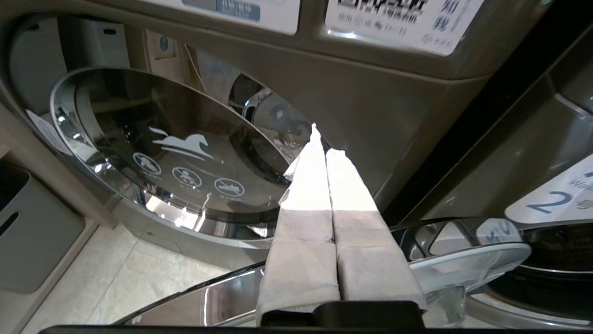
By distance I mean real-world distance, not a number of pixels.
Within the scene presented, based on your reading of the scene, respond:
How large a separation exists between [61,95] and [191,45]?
235 millimetres

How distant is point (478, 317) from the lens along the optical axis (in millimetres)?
829

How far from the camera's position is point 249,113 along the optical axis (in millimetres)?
337

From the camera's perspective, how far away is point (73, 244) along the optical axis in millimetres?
1019

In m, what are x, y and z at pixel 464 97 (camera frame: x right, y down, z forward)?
(0.151, -0.064, 0.267)

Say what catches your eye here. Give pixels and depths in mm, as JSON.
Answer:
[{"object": "grey cabinet", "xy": [32, 241], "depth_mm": 874}]

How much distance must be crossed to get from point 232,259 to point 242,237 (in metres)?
0.161

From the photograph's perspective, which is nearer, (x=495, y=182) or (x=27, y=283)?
(x=495, y=182)

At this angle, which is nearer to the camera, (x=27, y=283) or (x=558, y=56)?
(x=558, y=56)

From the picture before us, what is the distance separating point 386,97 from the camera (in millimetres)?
280

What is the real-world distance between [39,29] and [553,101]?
19.01 inches

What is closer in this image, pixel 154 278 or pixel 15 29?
pixel 15 29

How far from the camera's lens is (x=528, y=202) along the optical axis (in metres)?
0.330

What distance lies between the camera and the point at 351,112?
0.999 feet

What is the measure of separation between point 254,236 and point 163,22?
0.453 metres

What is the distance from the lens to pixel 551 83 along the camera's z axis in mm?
245

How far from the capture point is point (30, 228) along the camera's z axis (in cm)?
85.6

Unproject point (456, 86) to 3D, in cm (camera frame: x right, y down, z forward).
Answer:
(13.6, -7.0, 25.2)
